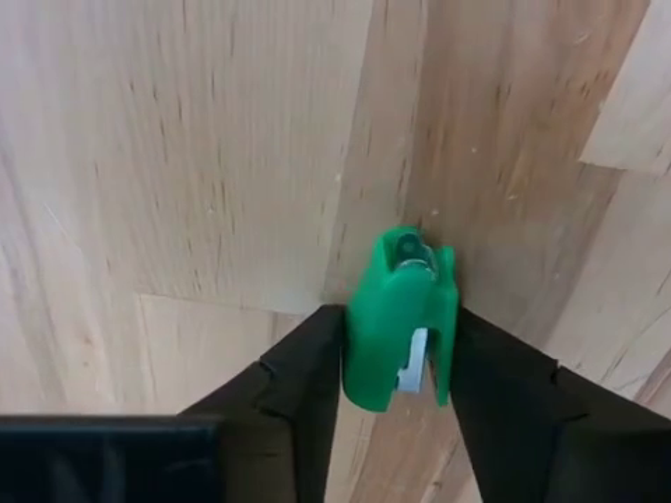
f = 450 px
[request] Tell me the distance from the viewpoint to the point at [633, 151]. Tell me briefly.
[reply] Maybe 82 millimeters.
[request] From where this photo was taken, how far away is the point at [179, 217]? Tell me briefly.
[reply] Around 93 millimeters.
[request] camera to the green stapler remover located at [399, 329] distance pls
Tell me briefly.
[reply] Close to 84 millimeters.
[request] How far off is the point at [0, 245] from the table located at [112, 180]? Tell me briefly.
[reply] roughly 32 millimeters
